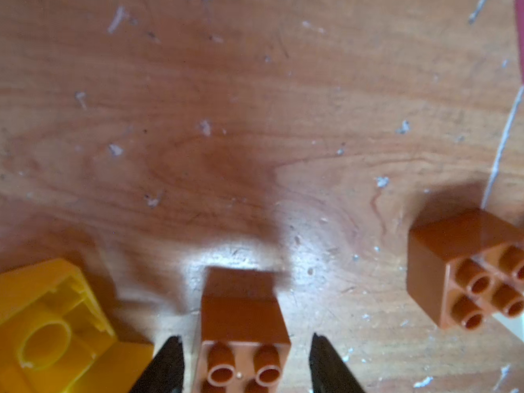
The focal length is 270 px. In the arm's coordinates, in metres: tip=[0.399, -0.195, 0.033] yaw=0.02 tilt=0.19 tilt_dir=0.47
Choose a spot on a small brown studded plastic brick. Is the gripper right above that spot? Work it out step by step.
Small brown studded plastic brick: pixel (243, 354)
Spot straight below the gripper: (243, 348)
Offset right in the image ≈ -0.001 m
Offset up in the image ≈ 0.003 m
Image right, in the arm's axes = (cos(yaw), sin(yaw)) = (cos(0.02), sin(0.02)) = (1.000, 0.020)
Image up, in the arm's axes = (-sin(yaw), cos(yaw)) = (-0.020, 1.000)
Move = offset right × image right + offset up × image up = -0.001 × (1.000, 0.020) + 0.003 × (-0.020, 1.000) = (-0.001, 0.003) m
Target = tip + move = (0.399, -0.195) + (-0.001, 0.003) = (0.398, -0.192) m
Distance to move = √((-0.001)² + 0.003²) = 0.003 m
Lined up (within 0.02 m)? 0.003 < 0.02, so yes
